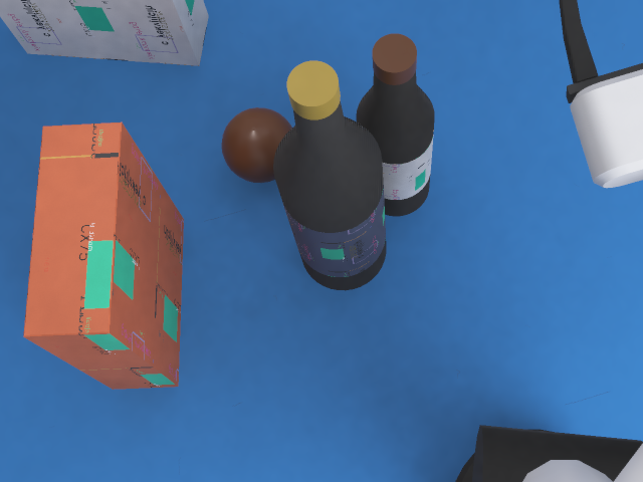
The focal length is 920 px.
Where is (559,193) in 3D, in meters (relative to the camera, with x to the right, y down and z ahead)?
(0.212, -0.043, 0.812)

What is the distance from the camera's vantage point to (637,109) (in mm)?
529

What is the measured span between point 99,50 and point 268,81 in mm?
164

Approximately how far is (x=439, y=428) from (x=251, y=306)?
0.191m

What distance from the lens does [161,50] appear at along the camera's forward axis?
0.864 metres

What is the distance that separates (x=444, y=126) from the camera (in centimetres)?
84.2

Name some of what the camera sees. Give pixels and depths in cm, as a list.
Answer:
- box [104, 259]: 61.4 cm
- ball [253, 143]: 78.1 cm
- bottle [399, 124]: 66.5 cm

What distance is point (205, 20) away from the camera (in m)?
0.890

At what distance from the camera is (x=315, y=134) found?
1.828ft

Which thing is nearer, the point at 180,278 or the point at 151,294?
the point at 151,294

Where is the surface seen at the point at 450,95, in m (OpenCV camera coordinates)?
(0.121, -0.136, 0.852)

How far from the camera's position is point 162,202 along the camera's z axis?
75.4 cm

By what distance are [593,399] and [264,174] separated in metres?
0.335

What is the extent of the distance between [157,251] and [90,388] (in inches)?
5.77

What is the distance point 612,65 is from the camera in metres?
0.849

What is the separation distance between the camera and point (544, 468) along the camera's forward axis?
0.560m
